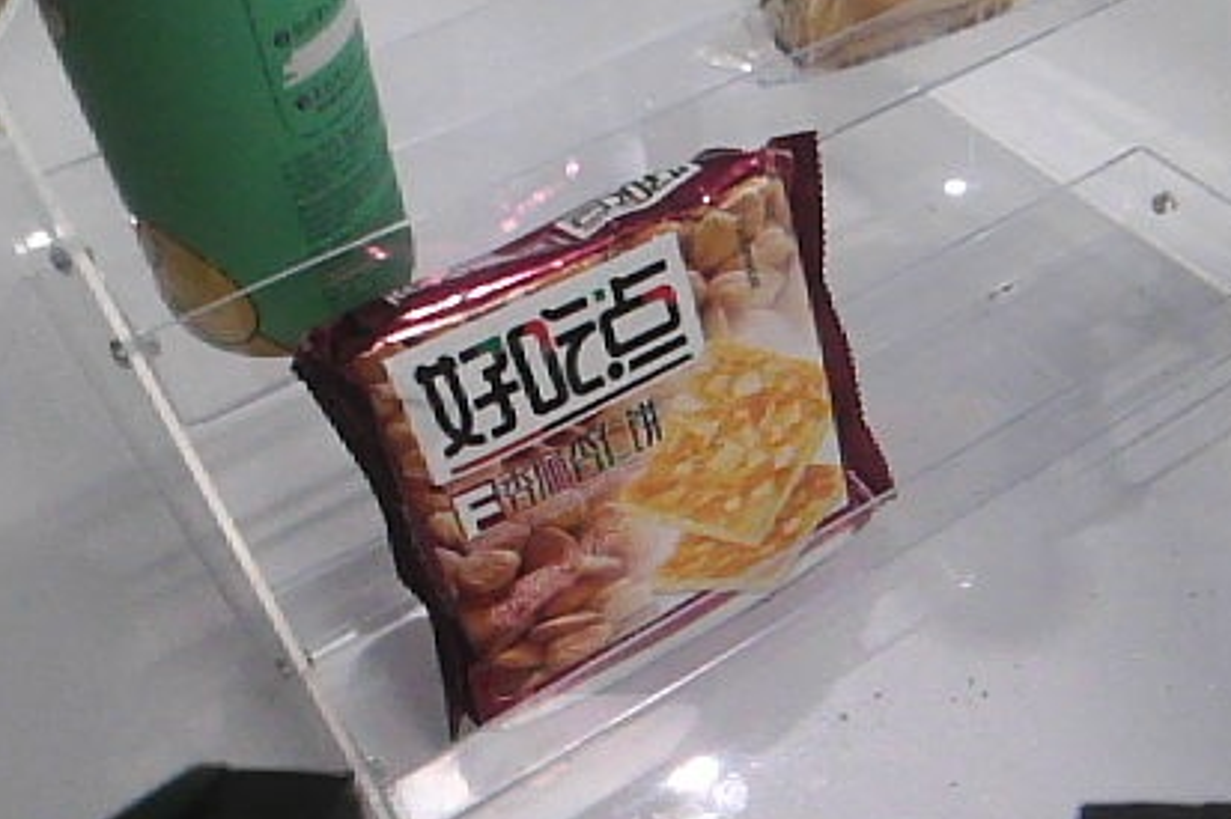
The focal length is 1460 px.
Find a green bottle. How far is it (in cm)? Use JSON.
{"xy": [201, 16], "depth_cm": 30.3}
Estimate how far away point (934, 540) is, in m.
0.455
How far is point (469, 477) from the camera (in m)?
0.355
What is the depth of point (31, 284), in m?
0.555
